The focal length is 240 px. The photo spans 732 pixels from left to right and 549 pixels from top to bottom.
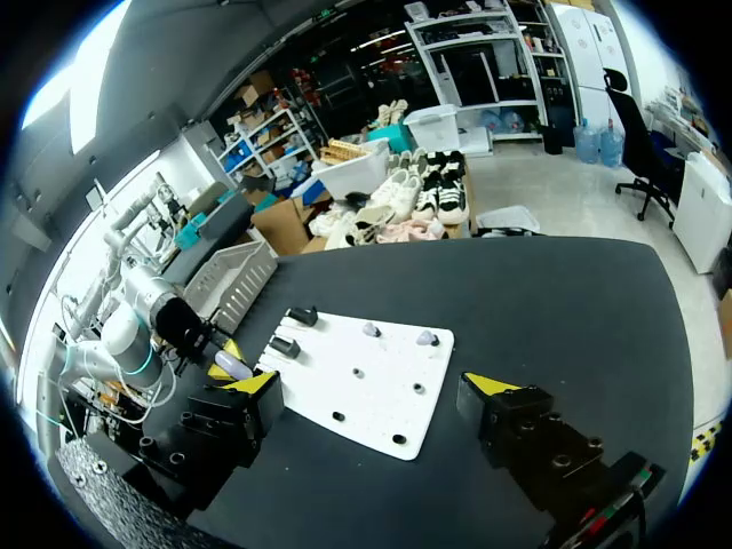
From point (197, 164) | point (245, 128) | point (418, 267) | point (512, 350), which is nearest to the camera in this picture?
point (512, 350)

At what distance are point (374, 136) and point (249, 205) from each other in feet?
2.989

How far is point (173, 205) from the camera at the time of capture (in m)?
1.082

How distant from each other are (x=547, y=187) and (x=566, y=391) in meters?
2.045

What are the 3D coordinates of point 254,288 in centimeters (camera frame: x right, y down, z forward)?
(-28.0, 0.4, 53.2)

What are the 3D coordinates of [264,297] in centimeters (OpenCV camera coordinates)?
(-24.5, 2.5, 51.9)

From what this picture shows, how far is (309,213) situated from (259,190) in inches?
86.03

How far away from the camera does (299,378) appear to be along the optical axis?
0.320 meters

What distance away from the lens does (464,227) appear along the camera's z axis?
858mm

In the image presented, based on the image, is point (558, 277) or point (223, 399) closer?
point (223, 399)

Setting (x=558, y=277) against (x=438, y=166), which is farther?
(x=438, y=166)

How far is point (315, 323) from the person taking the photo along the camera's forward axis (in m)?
0.372

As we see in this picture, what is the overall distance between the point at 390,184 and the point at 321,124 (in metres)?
2.945

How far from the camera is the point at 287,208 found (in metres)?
1.534

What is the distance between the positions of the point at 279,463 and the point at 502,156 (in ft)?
9.616

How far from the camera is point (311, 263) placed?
1.727 feet

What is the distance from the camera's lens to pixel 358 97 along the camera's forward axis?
9.034 ft

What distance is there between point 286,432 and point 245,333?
0.263 meters

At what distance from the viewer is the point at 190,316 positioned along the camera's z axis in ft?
0.962

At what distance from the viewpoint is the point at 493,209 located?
156.1cm

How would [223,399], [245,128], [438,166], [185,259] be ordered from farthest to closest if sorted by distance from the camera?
[245,128], [185,259], [438,166], [223,399]

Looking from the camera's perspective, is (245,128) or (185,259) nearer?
(185,259)

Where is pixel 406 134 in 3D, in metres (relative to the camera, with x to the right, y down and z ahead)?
(0.219, -0.948, 1.270)
